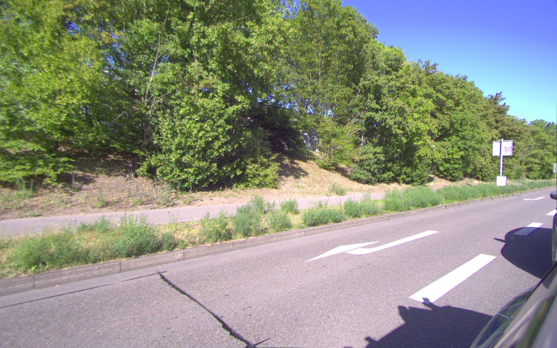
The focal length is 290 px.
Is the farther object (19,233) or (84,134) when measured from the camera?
(84,134)

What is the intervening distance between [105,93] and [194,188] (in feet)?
13.9

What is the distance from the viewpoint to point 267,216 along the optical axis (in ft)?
26.0

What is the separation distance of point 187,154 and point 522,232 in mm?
9823

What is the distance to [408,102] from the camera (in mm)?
17727

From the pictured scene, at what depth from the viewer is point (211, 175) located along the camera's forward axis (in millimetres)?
10962

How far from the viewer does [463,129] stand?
26861 mm

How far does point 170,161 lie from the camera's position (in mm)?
10222

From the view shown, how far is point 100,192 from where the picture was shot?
8.50 metres

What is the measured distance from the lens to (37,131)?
30.6 feet

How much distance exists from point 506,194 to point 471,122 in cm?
992

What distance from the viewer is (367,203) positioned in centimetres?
995

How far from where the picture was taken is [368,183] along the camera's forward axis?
18414 millimetres

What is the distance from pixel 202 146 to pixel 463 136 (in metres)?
25.8

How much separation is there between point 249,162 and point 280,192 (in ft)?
6.03

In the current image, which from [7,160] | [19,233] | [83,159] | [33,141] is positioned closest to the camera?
[19,233]

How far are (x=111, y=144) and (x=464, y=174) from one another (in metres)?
37.5

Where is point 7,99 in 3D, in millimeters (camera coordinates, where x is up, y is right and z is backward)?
(1850, -7174, -7722)

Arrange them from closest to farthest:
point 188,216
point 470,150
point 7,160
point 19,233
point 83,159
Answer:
point 19,233 < point 188,216 < point 7,160 < point 83,159 < point 470,150

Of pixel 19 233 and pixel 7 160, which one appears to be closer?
pixel 19 233

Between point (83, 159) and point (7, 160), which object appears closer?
point (7, 160)

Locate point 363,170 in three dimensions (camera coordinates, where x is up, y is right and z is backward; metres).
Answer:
(0.04, 5.58, -18.13)

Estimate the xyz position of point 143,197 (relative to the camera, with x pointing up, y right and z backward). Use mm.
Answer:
(-805, -4078, -8957)
